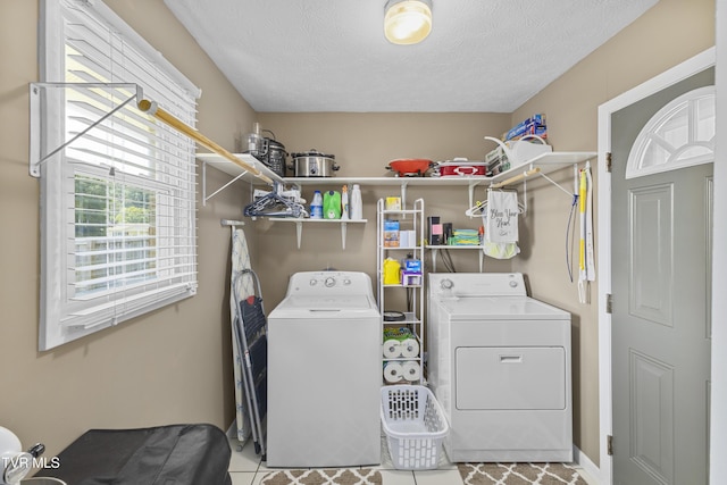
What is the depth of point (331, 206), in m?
2.799
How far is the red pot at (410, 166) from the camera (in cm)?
274.0
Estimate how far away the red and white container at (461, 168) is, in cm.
274.8
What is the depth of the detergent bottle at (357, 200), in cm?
280.9
